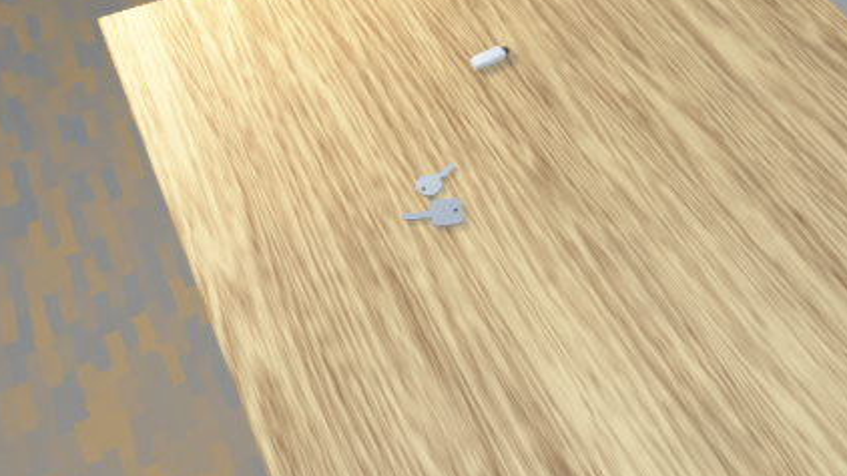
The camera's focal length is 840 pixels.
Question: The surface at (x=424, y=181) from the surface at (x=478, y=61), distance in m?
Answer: roughly 0.146 m

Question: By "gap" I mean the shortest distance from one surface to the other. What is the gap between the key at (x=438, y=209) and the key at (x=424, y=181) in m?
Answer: roughly 0.006 m

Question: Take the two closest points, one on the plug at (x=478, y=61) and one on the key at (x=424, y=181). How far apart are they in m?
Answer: roughly 0.115 m

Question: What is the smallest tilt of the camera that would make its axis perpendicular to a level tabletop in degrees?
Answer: roughly 34 deg

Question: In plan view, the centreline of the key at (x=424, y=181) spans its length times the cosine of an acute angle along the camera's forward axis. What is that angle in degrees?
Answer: roughly 49 deg

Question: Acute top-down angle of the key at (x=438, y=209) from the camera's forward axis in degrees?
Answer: roughly 88 deg

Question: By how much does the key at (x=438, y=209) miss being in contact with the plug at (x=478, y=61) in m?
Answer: roughly 0.151 m

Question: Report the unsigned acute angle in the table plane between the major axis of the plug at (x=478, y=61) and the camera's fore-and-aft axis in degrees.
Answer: roughly 62 deg

